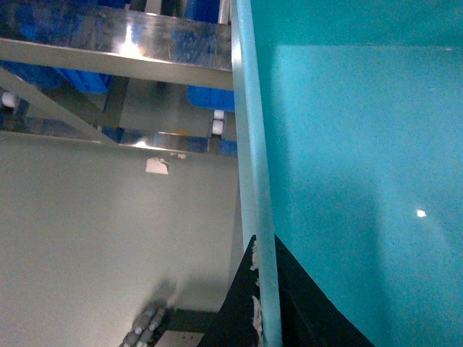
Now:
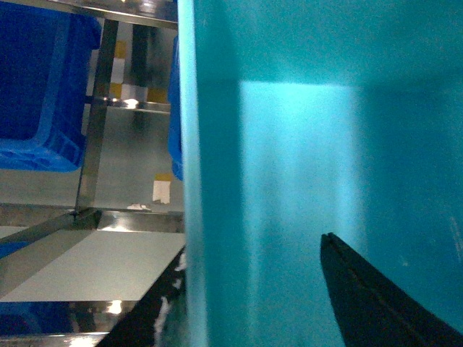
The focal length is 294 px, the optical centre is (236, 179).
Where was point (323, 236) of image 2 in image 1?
on the gripper
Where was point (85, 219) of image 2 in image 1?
[110, 128]
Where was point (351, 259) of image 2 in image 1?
on the gripper
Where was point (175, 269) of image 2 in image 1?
on the gripper
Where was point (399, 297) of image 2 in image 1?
on the gripper
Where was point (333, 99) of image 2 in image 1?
out of view
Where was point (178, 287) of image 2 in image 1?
on the gripper
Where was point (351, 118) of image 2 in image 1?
out of view
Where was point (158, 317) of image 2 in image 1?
on the gripper
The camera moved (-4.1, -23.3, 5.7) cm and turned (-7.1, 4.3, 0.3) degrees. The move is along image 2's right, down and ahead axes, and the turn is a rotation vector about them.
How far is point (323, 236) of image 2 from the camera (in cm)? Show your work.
Same point in image 1: it moves with the camera, so can't triangulate
Estimated depth ≈ 10.2 cm
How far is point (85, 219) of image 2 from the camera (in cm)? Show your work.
Same point in image 1: (110, 128)
Lens distortion: small
Without the rotation = (110, 128) rotated by (7.1, -4.3, -0.3) degrees = (78, 88)
Parallax in y = 88 − 219 = -131 px
Pixels from centre = 88 − 179 = -91 px
Depth = (focal length × move down − pixels from centre × move ahead) / parallax = (294 × (-23.3) − (-91) × 5.7) / (-131) = (-6850.2 − (-518.7)) / (-131) = -6331.5 / (-131) = 48.3 cm
